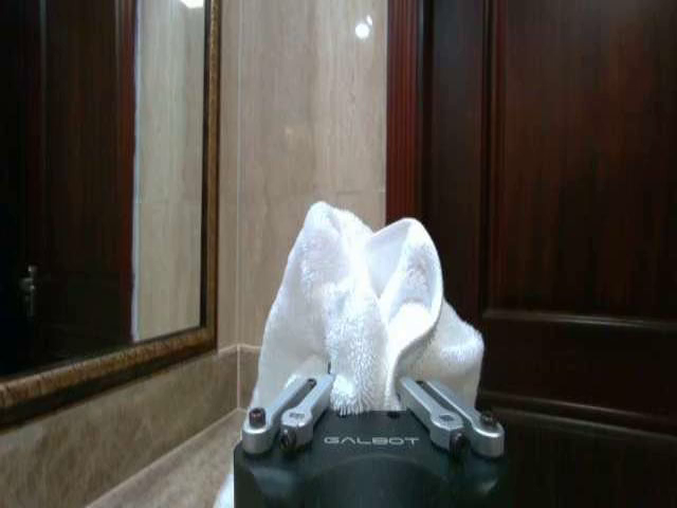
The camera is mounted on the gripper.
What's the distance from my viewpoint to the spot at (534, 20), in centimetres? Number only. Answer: 74.1
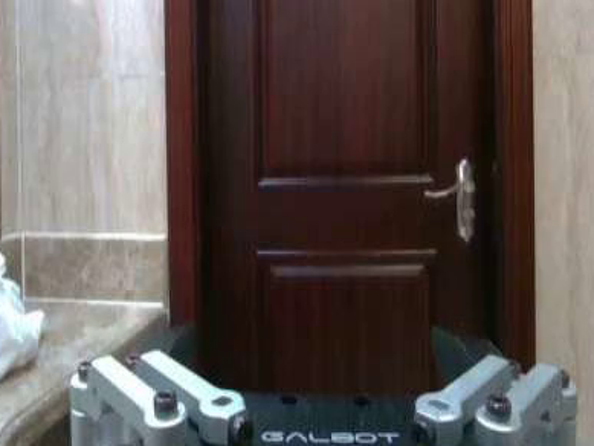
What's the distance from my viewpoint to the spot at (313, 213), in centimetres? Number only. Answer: 126.8
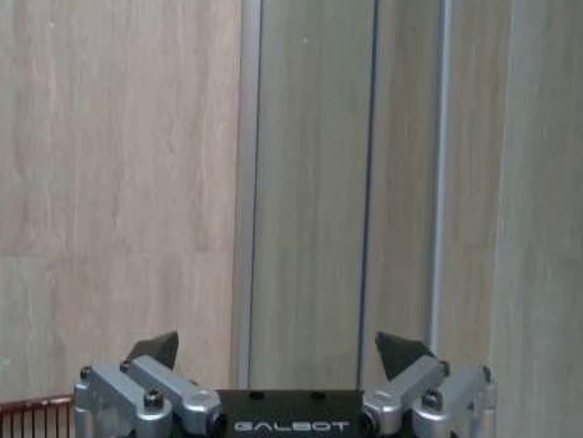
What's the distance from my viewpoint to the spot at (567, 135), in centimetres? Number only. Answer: 115.4
